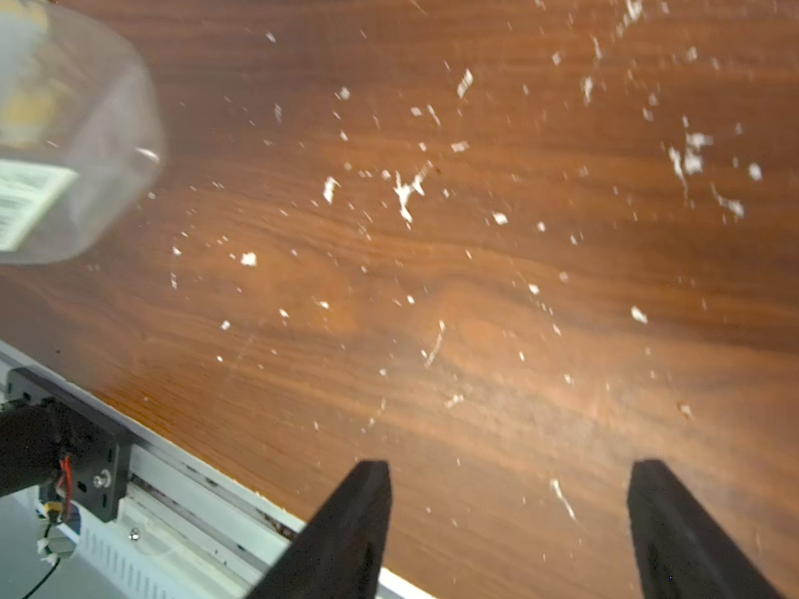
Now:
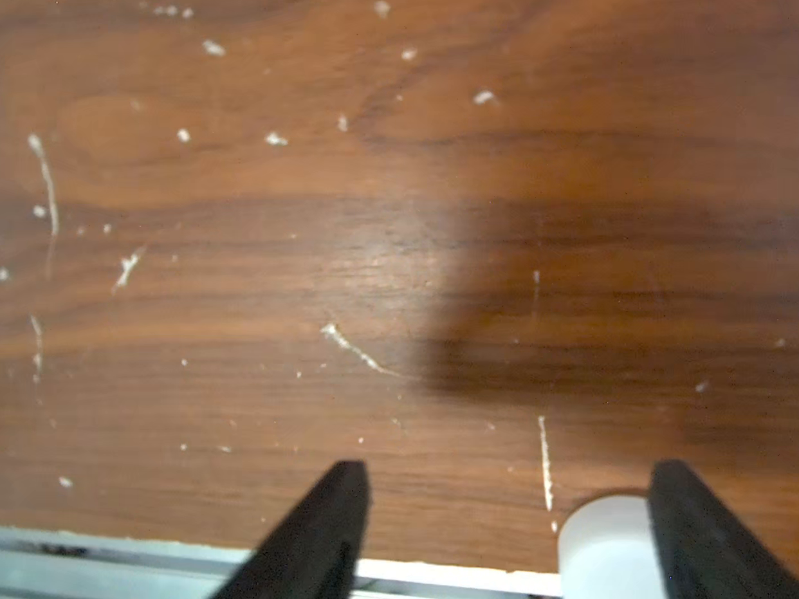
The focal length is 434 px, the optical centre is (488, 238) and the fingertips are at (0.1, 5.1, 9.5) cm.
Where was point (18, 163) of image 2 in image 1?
[427, 329]
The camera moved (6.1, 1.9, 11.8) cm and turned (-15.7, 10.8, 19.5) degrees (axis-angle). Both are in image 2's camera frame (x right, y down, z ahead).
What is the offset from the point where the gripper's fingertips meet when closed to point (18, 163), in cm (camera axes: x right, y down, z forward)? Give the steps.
Match in image 1: (427, 329)
Lens distortion: small
Corrected for the turn = (427, 329) rotated by (15.7, -10.8, -19.5) degrees = (359, 241)
Parallax in x = 359 - 18 = 341 px
Pixels from centre = 359 - 488 = -129 px
Depth = (focal length * move right - pixels from centre * move ahead) / parallax = (434 * 6.1 - (-129) * 11.8) / 341 = (2647.4 - (-1522.2)) / 341 = 4169.6 / 341 = 12.2 cm
Right of the camera = (x - centre x) * depth / focal length = (18 - 488) * 12.2 / 434 = -13.2 cm
Down from the camera = (y - centre y) * depth / focal length = (163 - 238) * 12.2 / 434 = -2.1 cm
From the fingertips = (right, down, depth) - fingertips = (-13.2, -2.1, 12.2) - (0.1, 5.1, 9.5) = (-13.3, -7.2, 2.7) cm
Would closing now pinch that exact spot? no
